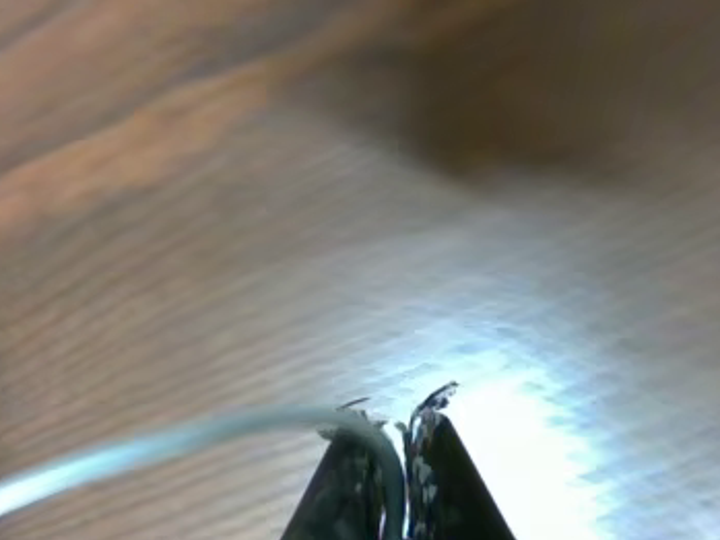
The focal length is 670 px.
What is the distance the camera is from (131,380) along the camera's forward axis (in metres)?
0.183

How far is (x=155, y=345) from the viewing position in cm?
17.8

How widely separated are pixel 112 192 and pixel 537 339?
11.0 centimetres

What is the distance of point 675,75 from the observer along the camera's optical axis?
0.130 metres

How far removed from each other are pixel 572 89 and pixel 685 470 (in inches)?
3.55

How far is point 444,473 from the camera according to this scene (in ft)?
0.244

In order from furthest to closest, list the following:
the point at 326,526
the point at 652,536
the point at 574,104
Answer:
1. the point at 652,536
2. the point at 574,104
3. the point at 326,526

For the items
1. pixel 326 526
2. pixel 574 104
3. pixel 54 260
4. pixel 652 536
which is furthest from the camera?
pixel 54 260

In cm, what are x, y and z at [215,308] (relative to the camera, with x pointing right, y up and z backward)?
(-3.6, -0.9, -17.1)

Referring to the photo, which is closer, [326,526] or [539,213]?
[326,526]

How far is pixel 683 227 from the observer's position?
138 mm

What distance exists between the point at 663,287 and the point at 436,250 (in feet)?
0.164

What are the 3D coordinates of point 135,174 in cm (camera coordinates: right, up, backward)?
(-5.5, 2.4, -16.7)

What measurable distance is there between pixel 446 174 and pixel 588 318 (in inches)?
1.78

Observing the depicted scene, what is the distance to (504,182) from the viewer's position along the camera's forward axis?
0.475ft

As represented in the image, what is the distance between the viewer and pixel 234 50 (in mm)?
153

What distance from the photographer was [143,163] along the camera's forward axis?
0.166 m

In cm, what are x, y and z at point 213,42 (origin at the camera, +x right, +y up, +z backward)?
(-3.3, 5.2, -15.3)

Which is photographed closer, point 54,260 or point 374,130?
point 374,130

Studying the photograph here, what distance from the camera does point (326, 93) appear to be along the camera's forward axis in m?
0.150

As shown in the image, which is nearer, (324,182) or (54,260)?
(324,182)

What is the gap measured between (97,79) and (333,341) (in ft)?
0.280
